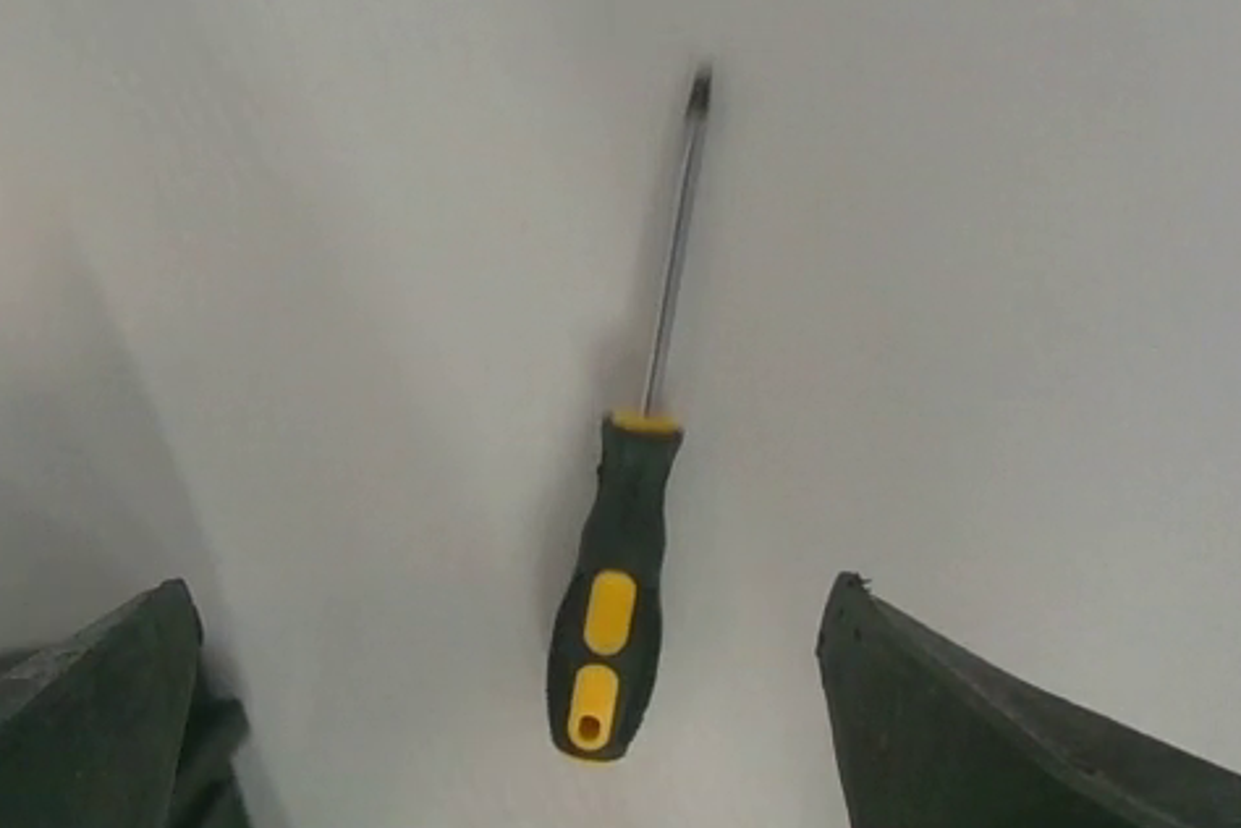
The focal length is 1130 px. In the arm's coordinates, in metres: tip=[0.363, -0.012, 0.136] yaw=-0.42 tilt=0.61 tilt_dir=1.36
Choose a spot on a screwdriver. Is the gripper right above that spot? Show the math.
Screwdriver: at (606, 638)
Spot straight below the gripper: (592, 394)
Offset right in the picture ≈ 0.006 m
Offset up in the picture ≈ -0.052 m
Picture right, in the arm's axes = (cos(yaw), sin(yaw)) = (cos(-0.42), sin(-0.42)) = (0.913, -0.408)
Picture up, in the arm's axes = (-sin(yaw), cos(yaw)) = (0.408, 0.913)
Move = offset right · picture right + offset up · picture up = 0.006 · (0.913, -0.408) + (-0.052) · (0.408, 0.913) = (-0.016, -0.050) m
Goal = tip + move = (0.363, -0.012) + (-0.016, -0.050) = (0.347, -0.062) m
Length of the move = √((-0.016)² + (-0.050)²) = 0.052 m
Lined up (within 0.02 m)? 0.052 ≥ 0.02, so no
